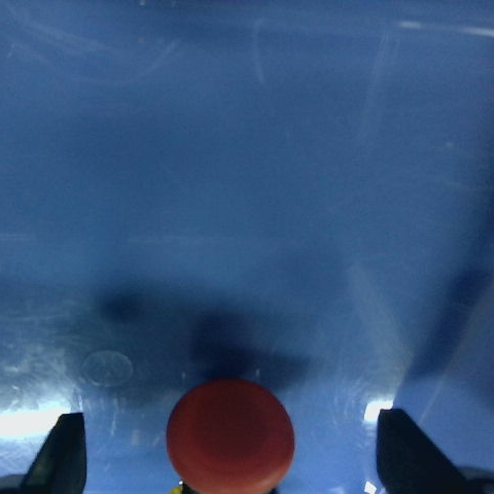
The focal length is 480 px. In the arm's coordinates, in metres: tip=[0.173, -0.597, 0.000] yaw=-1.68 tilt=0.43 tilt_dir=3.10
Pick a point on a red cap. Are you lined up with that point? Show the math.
Red cap: pixel (230, 429)
Where the gripper would land: (224, 401)
Gap right in the picture ≈ -0.001 m
Gap up in the picture ≈ 0.013 m (measured in the arm's xy plane; from this camera angle, the point appears below the landing spot)
Picture right, in the arm's axes = (cos(yaw), sin(yaw)) = (cos(-1.68), sin(-1.68)) = (-0.109, -0.994)
Picture up, in the arm's axes = (-sin(yaw), cos(yaw)) = (0.994, -0.109)
Move = gap right · picture right + gap up · picture up = -0.001 · (-0.109, -0.994) + 0.013 · (0.994, -0.109) = (0.013, 0.000) m
Goal = tip + move = (0.173, -0.597) + (0.013, 0.000) = (0.186, -0.597) m
Distance to move = √(0.013² + 0.000²) = 0.013 m
Lined up (within 0.02 m)? 0.013 < 0.02, so yes
